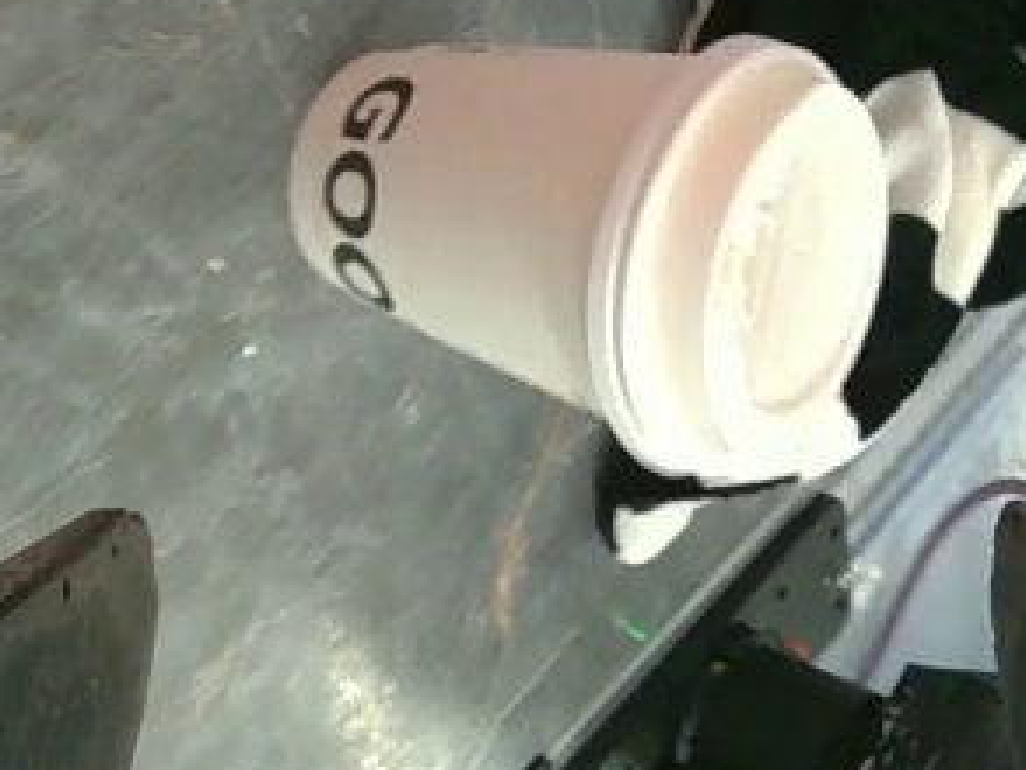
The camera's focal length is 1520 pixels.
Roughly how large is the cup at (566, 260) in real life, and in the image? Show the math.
True size ≈ 13.1 cm
Opposite edges: (309, 260), (884, 260)
Size in the image = 884 - 309 = 575 px
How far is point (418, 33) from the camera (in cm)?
37.5
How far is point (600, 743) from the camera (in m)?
0.516
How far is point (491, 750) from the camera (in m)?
0.472
